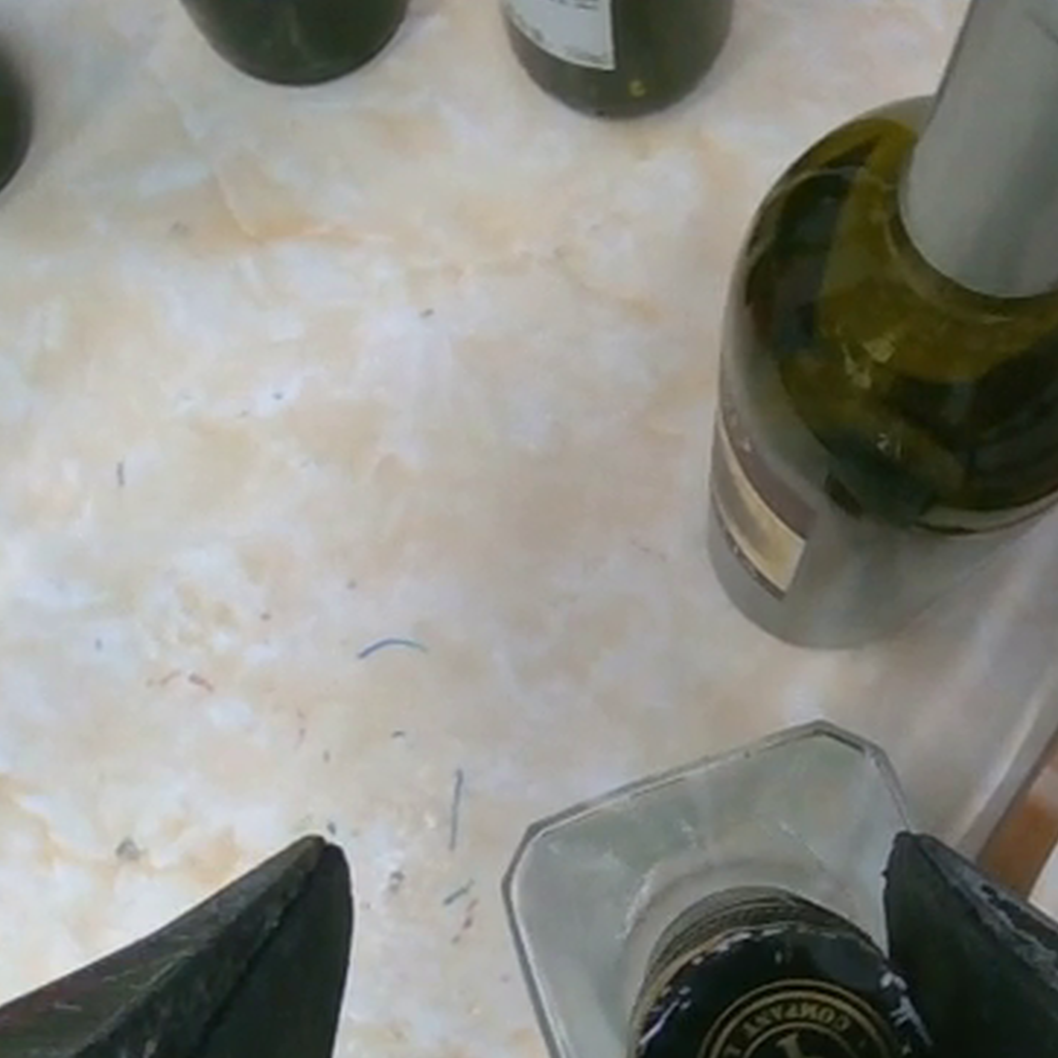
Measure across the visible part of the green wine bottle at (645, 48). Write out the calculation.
Physical span ≈ 6.3 cm
Edges: (514, 48), (721, 48)
Span in pixels = 721 − 514 = 207 px
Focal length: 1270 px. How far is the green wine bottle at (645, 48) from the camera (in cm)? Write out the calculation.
Distance from the camera = focal length × physical span / span in pixels = 1270 × 6.3 / 207 = 38.7 cm
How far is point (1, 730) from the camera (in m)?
0.395
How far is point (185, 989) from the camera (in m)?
0.096
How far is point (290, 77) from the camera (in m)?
0.406
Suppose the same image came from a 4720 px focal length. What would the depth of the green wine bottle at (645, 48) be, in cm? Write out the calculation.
Distance from the camera = focal length × physical span / span in pixels = 4720 × 6.3 / 207 = 143.7 cm
